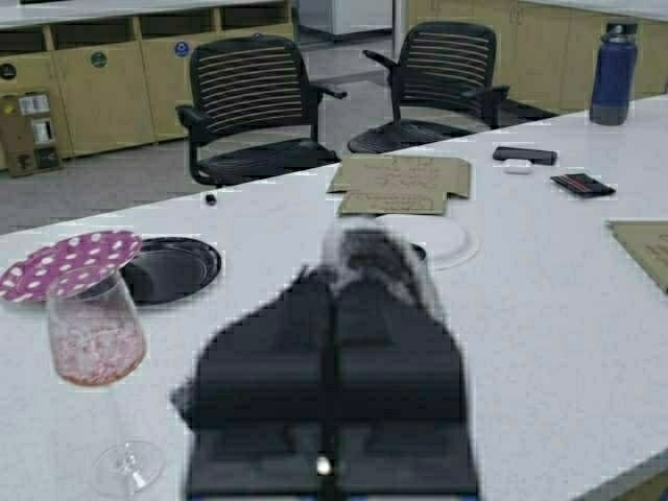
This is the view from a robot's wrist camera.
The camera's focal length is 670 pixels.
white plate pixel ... (x=444, y=238)
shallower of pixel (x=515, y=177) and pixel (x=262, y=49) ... pixel (x=515, y=177)
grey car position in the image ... grey car not visible
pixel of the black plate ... (x=168, y=266)
